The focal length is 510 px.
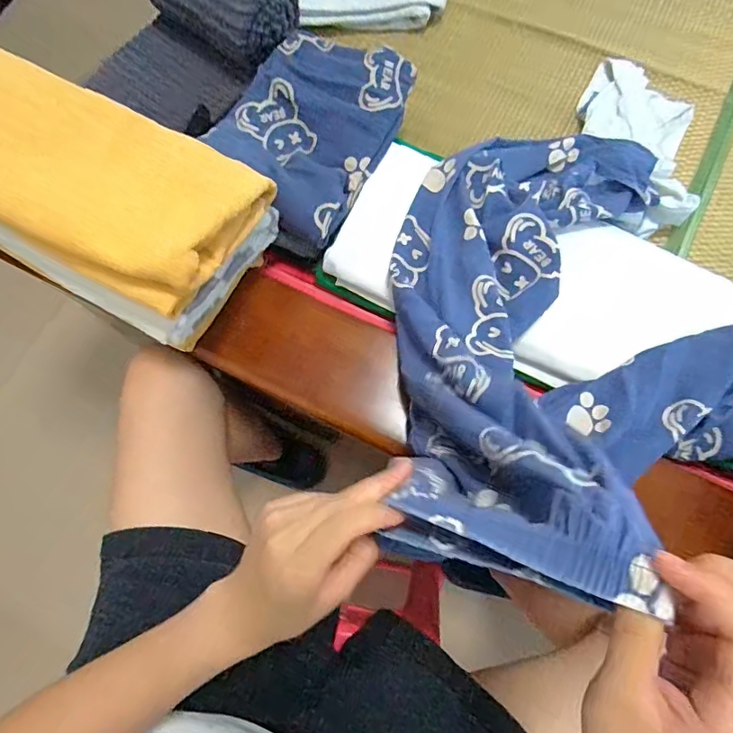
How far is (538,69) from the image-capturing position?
72.8 cm

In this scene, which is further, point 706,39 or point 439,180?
point 706,39

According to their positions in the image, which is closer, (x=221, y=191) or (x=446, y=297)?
(x=221, y=191)

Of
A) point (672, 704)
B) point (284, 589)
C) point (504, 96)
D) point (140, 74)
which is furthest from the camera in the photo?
point (504, 96)

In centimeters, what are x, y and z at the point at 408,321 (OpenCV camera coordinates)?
(4.3, -4.7, 52.3)

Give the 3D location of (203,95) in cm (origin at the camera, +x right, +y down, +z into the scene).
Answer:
(-21.2, -35.3, 65.9)

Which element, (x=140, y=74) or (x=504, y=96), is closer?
(x=140, y=74)

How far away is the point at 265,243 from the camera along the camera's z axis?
1.826ft

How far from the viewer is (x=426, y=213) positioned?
0.580m

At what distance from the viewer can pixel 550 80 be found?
0.728 metres

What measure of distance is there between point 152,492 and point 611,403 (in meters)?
0.455

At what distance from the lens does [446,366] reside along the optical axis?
18.05 inches

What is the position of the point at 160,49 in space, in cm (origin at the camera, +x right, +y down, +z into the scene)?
(-26.9, -41.5, 66.2)

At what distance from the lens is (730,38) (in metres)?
0.688

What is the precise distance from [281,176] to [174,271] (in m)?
0.215

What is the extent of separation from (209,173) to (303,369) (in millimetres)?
216

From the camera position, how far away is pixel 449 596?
89.0 centimetres

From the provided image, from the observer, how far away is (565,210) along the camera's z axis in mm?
542

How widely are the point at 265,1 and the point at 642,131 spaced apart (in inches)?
19.42

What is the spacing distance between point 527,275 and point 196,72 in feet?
1.632

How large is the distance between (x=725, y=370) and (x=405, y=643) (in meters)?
0.393

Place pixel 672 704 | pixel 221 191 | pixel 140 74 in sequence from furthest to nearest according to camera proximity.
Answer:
pixel 140 74
pixel 221 191
pixel 672 704

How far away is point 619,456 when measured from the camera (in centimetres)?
46.9
